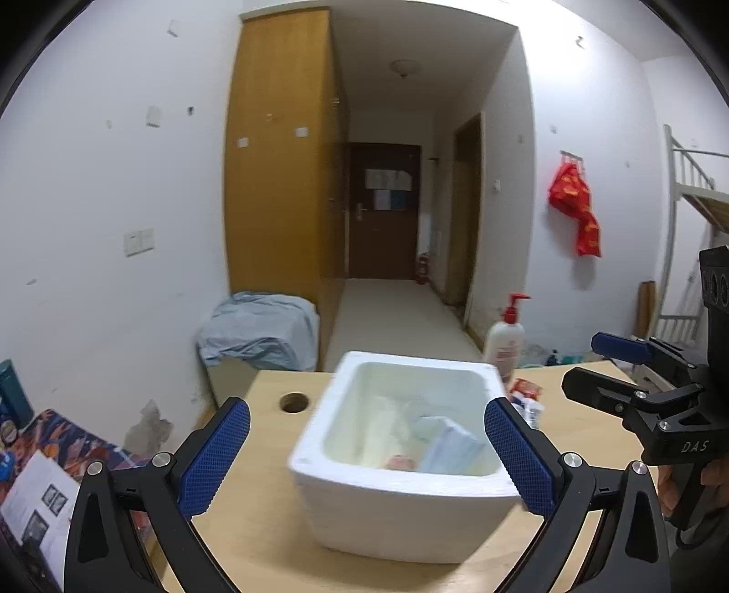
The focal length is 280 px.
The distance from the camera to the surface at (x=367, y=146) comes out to 11.4 feet.
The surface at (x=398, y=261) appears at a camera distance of 13.5 feet.
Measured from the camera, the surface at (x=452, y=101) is 7.9 feet away.
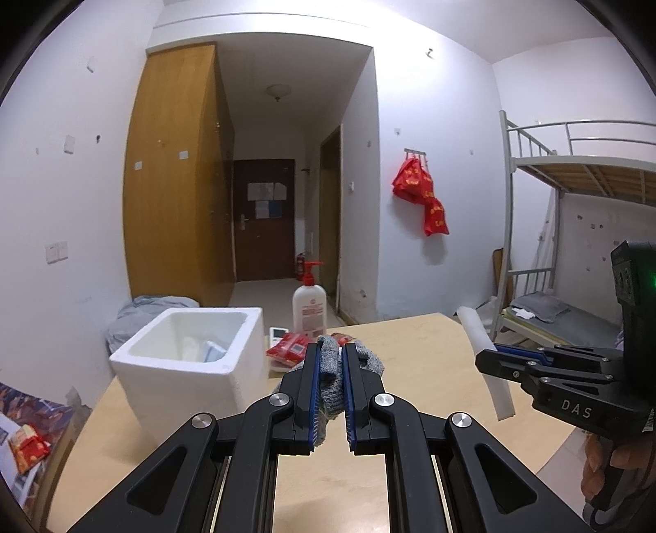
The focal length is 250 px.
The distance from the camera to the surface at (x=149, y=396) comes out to 0.7 feet.
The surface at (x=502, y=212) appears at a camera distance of 6.8 feet.
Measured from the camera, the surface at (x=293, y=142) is 12.3 feet away.
